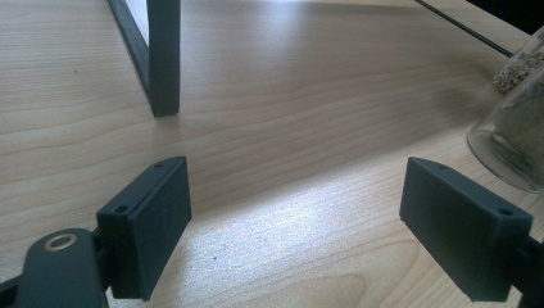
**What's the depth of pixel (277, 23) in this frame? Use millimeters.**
270 millimeters.

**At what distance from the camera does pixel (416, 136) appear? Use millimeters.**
200 millimeters.

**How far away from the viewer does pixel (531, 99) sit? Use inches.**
6.9 inches.

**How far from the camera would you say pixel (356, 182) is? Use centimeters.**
15.7 centimeters.

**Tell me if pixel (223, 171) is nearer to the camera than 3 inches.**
Nope.

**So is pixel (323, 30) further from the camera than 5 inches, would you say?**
Yep.

